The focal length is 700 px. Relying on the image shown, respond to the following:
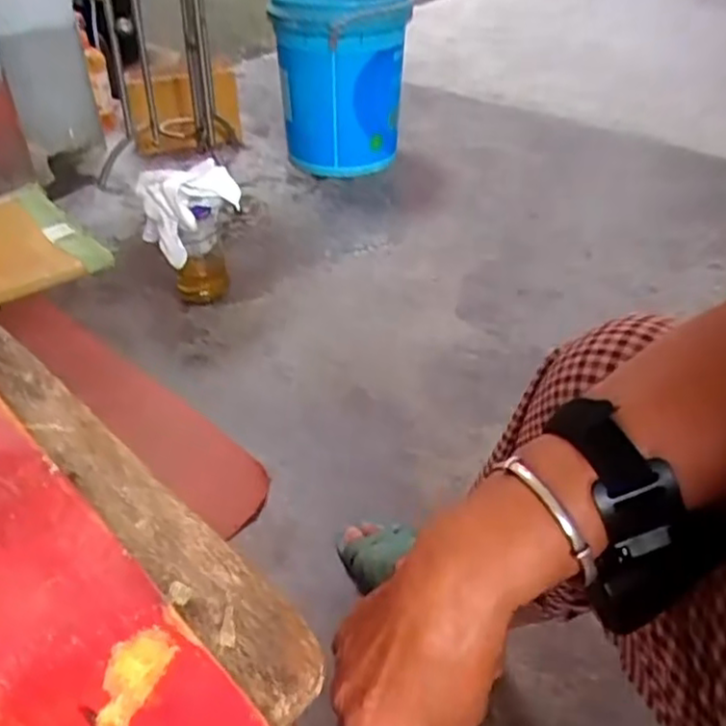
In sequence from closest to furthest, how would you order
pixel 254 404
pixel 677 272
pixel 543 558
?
pixel 543 558 < pixel 254 404 < pixel 677 272

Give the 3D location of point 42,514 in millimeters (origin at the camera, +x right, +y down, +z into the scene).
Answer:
(-135, 64, 293)

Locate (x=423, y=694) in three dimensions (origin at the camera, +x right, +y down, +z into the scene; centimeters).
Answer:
(2.6, 14.1, 29.6)

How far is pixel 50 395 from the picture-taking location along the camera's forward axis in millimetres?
372

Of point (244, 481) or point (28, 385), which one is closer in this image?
point (28, 385)

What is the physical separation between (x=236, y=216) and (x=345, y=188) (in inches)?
10.67

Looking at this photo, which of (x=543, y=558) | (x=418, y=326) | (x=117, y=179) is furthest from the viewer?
(x=117, y=179)

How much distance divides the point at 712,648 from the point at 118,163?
62.35 inches

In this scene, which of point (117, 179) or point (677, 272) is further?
point (117, 179)

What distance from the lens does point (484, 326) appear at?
1.154m

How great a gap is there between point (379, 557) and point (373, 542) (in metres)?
0.024

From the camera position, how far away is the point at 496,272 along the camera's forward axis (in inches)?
50.17

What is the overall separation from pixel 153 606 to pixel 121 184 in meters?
1.480

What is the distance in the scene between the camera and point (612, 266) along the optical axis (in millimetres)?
1307

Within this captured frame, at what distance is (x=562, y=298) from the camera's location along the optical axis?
120.2 centimetres

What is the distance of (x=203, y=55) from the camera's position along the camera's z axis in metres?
1.393

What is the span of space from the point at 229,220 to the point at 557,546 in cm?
126.0

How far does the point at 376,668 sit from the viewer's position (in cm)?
30.5

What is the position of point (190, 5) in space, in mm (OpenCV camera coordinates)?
(-313, -648, 1262)

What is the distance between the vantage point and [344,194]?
1.550 metres

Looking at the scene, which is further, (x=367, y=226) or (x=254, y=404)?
(x=367, y=226)

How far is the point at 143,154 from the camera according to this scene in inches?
66.23

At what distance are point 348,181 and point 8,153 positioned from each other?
70.1 cm
